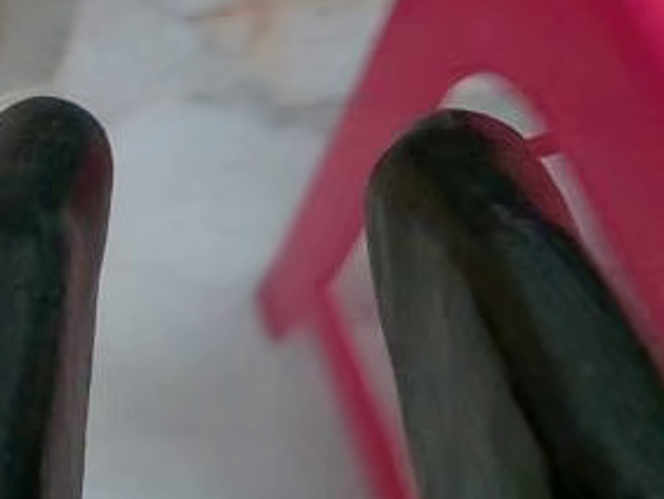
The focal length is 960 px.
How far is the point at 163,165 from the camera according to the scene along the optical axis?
714 millimetres

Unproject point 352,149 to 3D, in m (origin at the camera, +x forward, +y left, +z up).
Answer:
(0.443, -0.008, 0.046)

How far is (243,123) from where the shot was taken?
0.737 meters

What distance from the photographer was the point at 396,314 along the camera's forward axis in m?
0.098

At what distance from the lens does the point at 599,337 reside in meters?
0.068

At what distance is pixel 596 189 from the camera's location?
0.850 feet

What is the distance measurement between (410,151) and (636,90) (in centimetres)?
15.5

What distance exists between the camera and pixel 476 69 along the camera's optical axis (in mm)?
308

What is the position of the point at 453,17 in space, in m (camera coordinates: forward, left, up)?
(0.314, -0.039, 0.076)

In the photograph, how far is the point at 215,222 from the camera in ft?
2.286

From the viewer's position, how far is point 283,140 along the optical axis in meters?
0.734

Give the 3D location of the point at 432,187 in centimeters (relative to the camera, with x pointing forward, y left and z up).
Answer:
(8.9, -0.9, 0.6)

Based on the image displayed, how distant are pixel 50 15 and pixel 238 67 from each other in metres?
0.167

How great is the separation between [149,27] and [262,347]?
289 mm

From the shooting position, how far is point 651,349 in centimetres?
6.9
